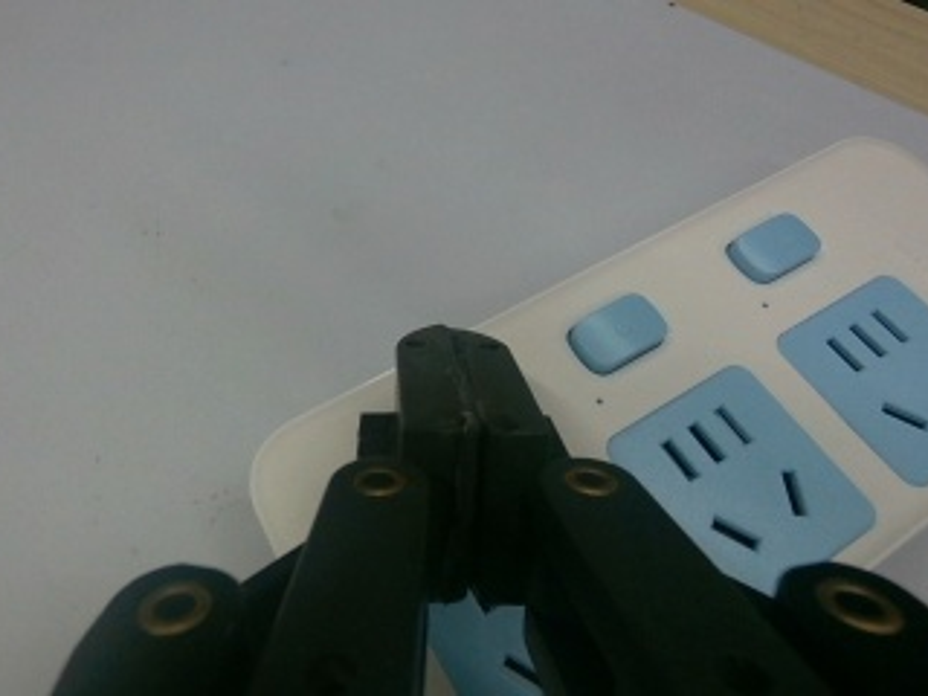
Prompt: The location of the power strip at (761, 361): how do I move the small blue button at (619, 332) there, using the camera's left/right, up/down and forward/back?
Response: 2.7 cm to the right / 0.5 cm down / 0.0 cm forward

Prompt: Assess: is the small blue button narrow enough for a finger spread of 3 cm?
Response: yes

